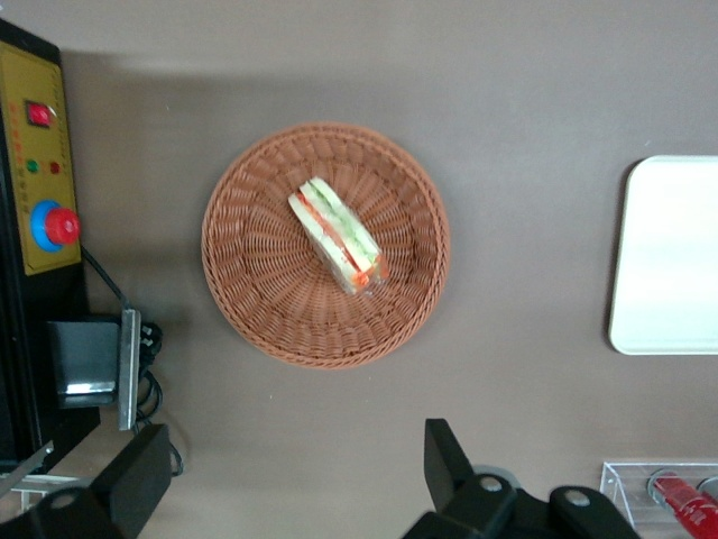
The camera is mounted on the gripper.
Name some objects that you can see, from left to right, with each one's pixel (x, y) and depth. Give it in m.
black yellow control box: [42, 273]; 0.481 m
round wicker basket: [261, 270]; 0.559 m
wrapped sandwich: [353, 257]; 0.449 m
white tray: [665, 294]; 0.587 m

